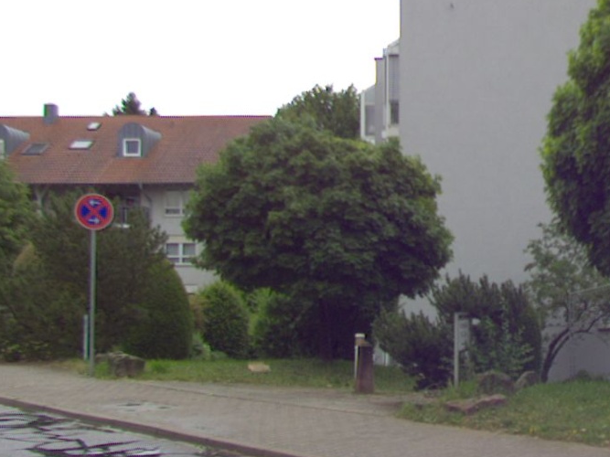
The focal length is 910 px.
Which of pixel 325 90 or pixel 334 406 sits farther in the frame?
pixel 325 90

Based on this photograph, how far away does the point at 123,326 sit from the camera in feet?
75.3

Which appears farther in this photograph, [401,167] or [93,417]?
[401,167]

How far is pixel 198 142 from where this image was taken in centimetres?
5833

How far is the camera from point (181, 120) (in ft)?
202

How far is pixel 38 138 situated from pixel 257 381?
48265 millimetres

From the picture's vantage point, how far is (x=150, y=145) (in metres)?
58.3

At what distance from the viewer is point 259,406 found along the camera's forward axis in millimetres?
11459

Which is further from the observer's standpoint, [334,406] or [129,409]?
[129,409]

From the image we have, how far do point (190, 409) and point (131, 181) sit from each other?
144ft

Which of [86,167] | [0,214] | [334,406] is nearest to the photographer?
[334,406]

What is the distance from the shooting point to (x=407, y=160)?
1836cm

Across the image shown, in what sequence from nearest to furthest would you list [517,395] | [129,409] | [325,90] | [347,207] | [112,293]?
[517,395], [129,409], [347,207], [112,293], [325,90]

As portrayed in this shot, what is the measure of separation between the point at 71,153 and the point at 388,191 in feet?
144

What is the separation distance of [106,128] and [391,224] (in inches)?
1832

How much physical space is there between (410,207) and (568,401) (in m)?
8.28

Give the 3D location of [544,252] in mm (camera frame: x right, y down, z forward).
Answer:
(6257, 583, 23311)

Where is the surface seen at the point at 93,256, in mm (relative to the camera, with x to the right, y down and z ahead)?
(-4398, 622, 21249)

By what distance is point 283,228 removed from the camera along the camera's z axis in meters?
17.3

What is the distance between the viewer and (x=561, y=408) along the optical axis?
9193mm

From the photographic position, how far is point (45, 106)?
207 ft

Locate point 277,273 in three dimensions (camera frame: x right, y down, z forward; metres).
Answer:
(-0.47, 0.86, 18.32)

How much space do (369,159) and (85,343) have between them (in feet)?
24.1
